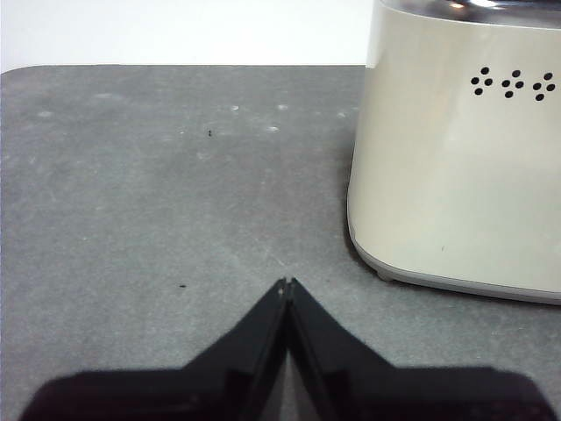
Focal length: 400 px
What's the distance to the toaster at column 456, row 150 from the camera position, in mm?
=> That's 200mm.
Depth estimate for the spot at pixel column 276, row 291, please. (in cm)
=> Close to 11.8cm.
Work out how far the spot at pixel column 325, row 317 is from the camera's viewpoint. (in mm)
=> 102mm, roughly.
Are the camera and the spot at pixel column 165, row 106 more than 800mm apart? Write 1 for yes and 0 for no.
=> 0
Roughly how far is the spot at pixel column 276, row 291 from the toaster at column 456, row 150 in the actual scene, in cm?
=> Looks like 13.2cm.
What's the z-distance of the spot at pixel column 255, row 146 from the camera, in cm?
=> The spot at pixel column 255, row 146 sits about 44.2cm away.
